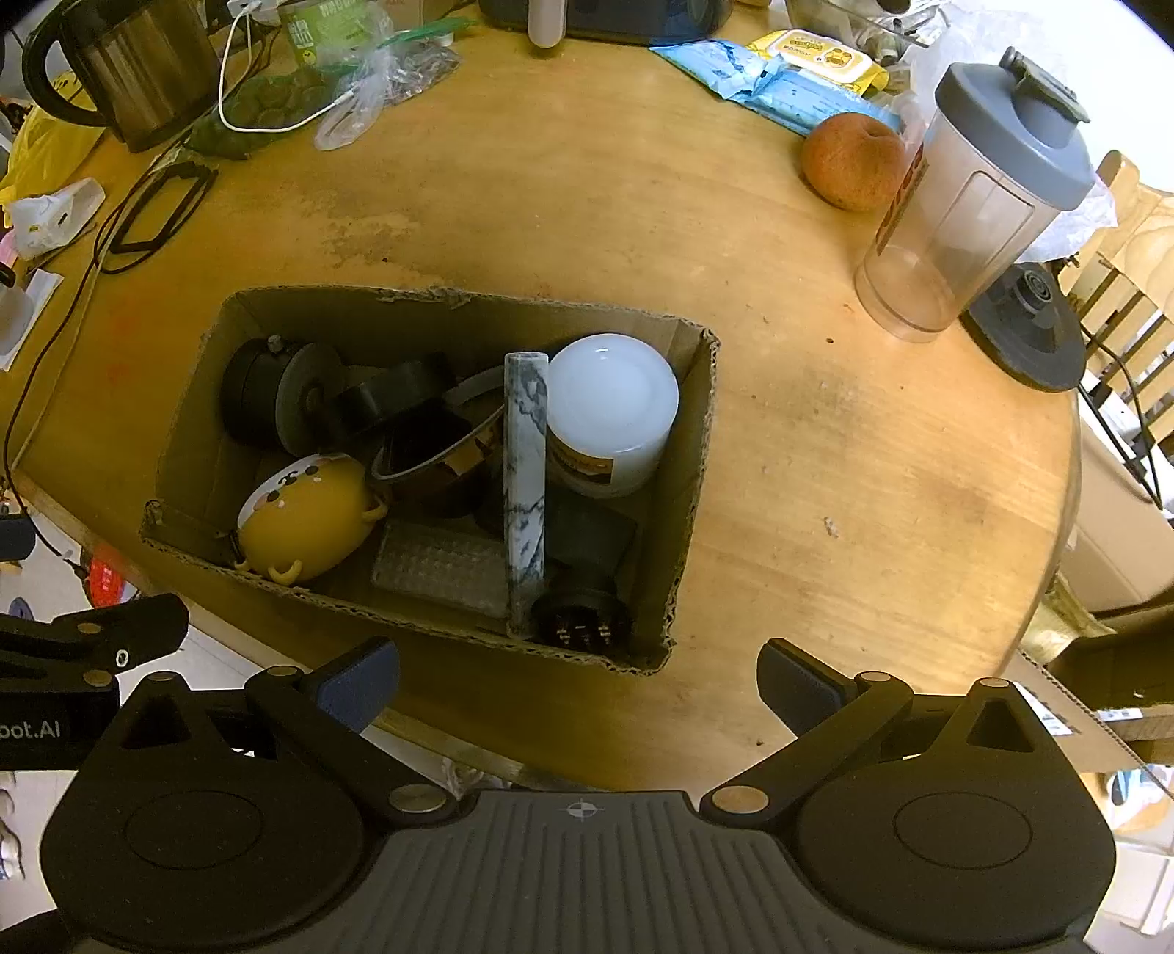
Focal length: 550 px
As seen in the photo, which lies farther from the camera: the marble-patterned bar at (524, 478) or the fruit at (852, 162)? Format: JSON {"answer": "fruit"}
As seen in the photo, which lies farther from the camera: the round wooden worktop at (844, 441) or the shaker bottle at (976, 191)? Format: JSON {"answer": "round wooden worktop"}
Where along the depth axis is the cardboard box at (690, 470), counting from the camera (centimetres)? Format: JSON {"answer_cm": 20.0}
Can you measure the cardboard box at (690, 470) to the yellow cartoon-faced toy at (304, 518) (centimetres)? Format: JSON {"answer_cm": 15.9}
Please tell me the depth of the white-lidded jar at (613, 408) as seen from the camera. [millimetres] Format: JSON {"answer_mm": 211}
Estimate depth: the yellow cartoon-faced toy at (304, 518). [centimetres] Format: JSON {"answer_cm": 21.2}
